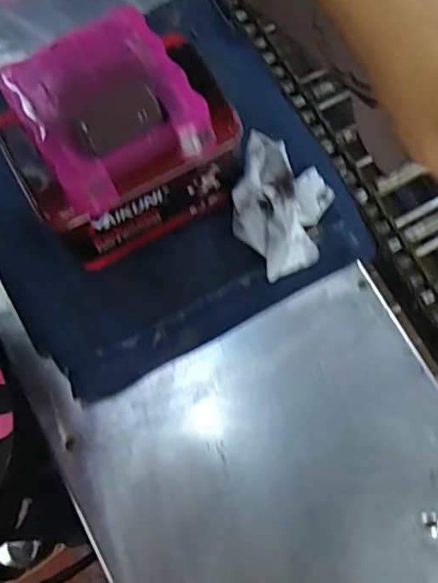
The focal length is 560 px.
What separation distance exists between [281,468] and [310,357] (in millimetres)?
93

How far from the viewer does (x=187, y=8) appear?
0.558m

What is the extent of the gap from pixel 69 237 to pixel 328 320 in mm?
217

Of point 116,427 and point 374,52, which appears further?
point 116,427

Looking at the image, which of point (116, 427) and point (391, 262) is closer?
point (116, 427)

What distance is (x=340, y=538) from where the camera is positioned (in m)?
0.405

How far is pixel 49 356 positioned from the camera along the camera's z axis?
45.2 centimetres

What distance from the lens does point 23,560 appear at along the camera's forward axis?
734mm

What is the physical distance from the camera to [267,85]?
1.815 ft

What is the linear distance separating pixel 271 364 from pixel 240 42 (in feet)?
1.059

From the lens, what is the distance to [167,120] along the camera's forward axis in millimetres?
384

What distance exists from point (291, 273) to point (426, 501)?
215 mm

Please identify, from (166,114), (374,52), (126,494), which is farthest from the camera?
(126,494)

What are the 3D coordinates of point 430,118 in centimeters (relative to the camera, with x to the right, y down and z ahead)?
(9.9, -7.9, 26.2)

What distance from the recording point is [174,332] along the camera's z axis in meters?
0.463

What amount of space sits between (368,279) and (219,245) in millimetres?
131

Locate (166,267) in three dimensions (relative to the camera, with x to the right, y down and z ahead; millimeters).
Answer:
(-43, -19, 480)

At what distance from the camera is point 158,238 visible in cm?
48.7

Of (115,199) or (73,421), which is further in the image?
(73,421)

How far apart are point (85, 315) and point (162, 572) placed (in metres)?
0.212

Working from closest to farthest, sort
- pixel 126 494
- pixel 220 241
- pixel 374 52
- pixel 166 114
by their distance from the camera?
pixel 374 52
pixel 166 114
pixel 126 494
pixel 220 241

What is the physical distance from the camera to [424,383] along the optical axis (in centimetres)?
44.1

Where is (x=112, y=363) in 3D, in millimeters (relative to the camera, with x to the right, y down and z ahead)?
(-85, 60, 454)
